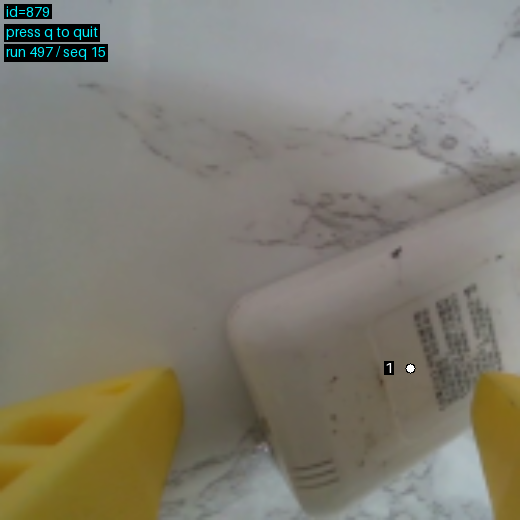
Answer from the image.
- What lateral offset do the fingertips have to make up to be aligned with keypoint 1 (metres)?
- It comes to 0.019 meters right.
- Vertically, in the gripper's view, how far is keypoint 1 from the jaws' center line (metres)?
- Shift 0.005 meters up to line up.
